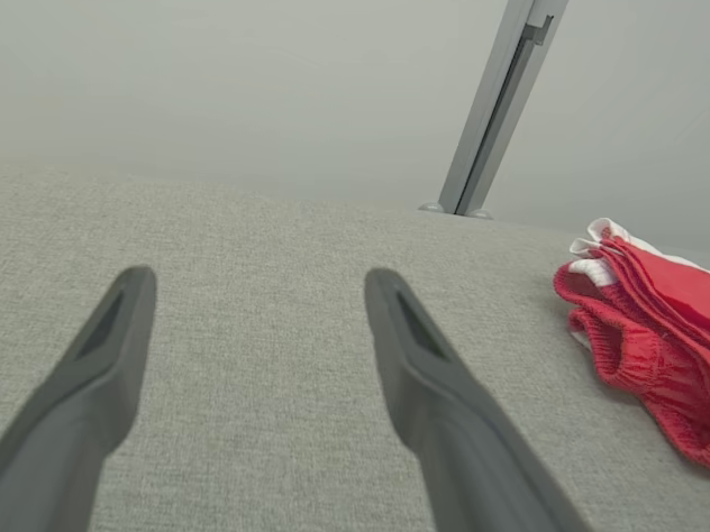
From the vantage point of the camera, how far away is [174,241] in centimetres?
34.6

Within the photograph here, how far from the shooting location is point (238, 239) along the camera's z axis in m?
0.36

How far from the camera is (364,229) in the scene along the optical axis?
413 mm

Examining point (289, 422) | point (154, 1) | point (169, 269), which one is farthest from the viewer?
point (154, 1)

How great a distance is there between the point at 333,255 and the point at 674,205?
26.94 inches

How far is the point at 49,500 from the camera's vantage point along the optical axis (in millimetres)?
61

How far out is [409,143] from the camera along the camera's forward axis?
759mm

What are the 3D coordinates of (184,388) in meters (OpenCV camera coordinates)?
(-0.077, 0.056, 0.244)

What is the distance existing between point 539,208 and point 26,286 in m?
0.72

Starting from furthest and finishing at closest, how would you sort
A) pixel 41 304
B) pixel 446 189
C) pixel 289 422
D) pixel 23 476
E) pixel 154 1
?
pixel 446 189, pixel 154 1, pixel 41 304, pixel 289 422, pixel 23 476

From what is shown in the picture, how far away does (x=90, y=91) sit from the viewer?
672 millimetres

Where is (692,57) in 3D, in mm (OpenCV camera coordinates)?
(422, -263, 736)

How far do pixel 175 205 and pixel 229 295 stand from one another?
118 mm

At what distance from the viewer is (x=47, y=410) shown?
0.224 ft

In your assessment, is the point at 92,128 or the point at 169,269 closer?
the point at 169,269

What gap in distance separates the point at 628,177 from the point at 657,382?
1.994 ft

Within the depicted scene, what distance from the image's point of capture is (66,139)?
2.307 feet

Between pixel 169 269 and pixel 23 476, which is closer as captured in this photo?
pixel 23 476

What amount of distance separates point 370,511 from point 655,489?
0.13 metres

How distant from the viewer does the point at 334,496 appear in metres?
0.22

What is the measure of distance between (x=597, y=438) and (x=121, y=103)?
653 millimetres

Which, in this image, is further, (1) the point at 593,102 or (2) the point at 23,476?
(1) the point at 593,102

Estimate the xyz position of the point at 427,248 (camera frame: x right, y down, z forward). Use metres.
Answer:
(0.051, -0.013, 0.406)
